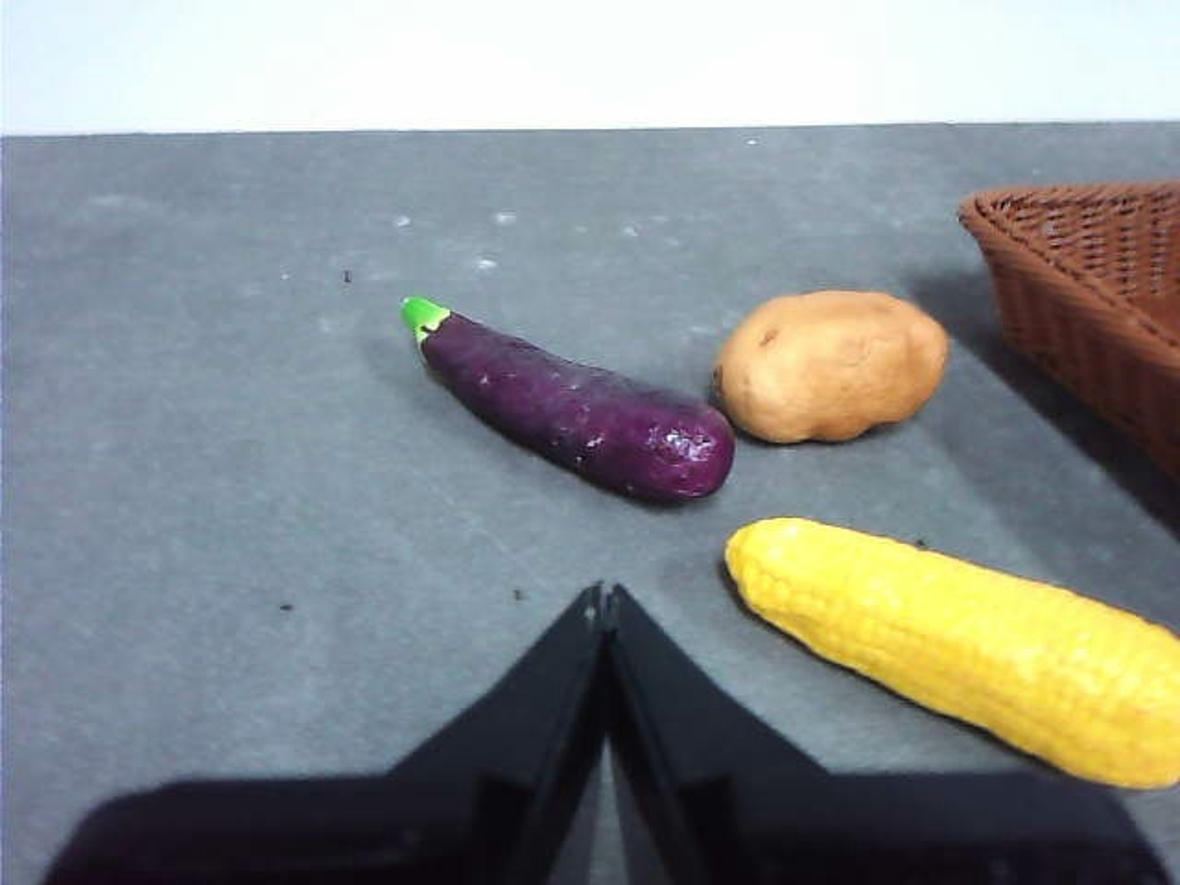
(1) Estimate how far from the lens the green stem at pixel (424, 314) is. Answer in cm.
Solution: 36.5 cm.
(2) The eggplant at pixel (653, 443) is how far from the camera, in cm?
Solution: That's 28.9 cm.
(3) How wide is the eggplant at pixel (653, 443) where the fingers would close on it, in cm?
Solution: 3.7 cm
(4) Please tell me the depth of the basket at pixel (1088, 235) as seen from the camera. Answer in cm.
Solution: The depth is 43.4 cm.
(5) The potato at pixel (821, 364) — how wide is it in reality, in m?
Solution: Probably around 0.060 m.
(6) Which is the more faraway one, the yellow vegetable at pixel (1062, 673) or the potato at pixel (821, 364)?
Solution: The more distant is the potato.
